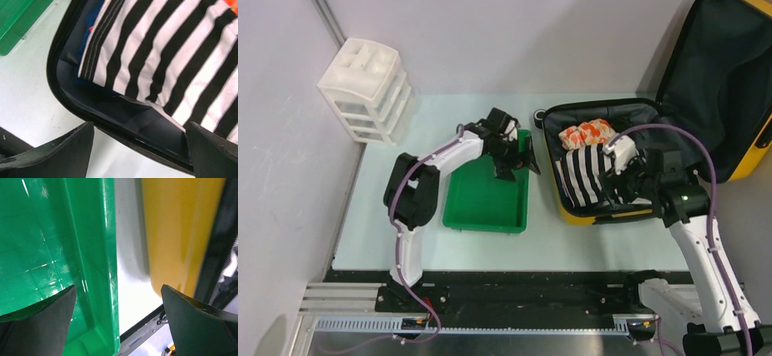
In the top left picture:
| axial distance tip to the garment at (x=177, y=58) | 12.5 cm. |
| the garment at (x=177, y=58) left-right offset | 5.3 cm right. |
